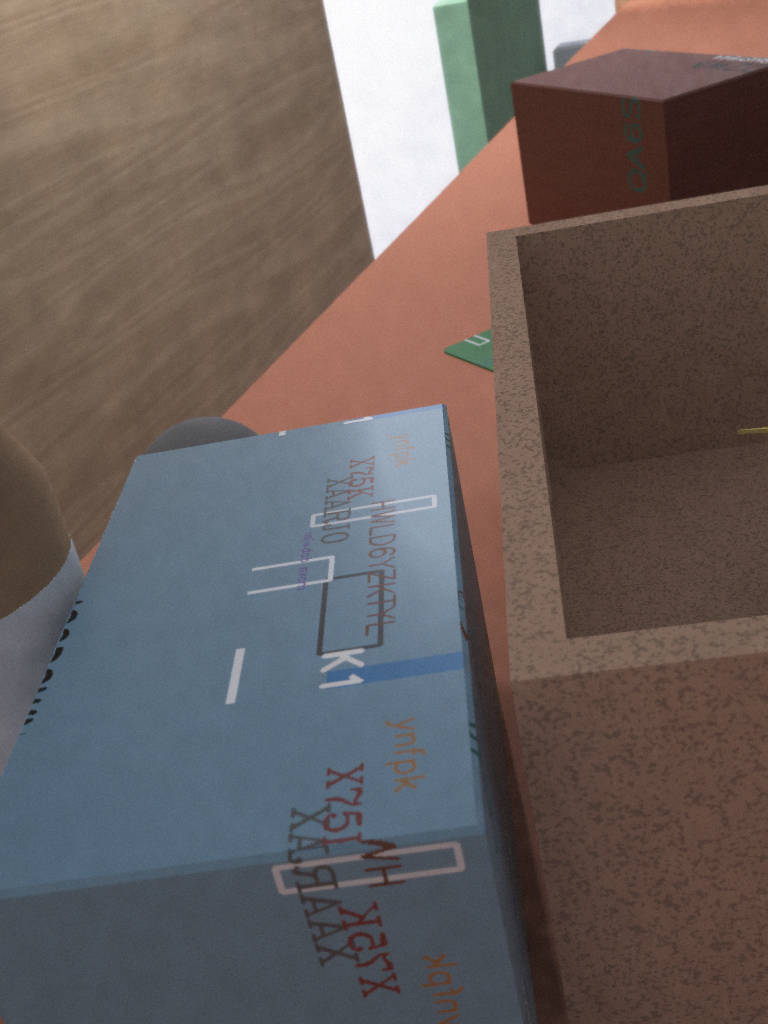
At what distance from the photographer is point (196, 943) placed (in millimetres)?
147

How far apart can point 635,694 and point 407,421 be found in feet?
0.320

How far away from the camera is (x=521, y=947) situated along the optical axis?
184 mm

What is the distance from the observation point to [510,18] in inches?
67.35

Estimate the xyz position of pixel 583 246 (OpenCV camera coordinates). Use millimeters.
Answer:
(53, -71, 322)

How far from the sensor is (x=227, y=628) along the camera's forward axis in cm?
18.5

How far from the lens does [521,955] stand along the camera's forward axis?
0.180 metres

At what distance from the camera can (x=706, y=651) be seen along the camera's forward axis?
0.153 m

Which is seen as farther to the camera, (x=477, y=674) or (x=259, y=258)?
(x=259, y=258)

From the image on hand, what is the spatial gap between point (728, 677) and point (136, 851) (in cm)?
7.7

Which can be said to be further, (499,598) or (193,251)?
(193,251)

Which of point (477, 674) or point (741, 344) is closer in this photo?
point (477, 674)

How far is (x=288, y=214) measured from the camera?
1.204m

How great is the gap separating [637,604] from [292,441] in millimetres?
99

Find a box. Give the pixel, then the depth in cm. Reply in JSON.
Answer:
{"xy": [640, 131], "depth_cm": 48.2}

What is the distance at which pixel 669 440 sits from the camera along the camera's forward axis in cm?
34.8

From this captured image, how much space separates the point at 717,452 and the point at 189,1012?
242 millimetres

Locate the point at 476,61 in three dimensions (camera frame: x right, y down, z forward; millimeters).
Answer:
(120, -586, 1568)
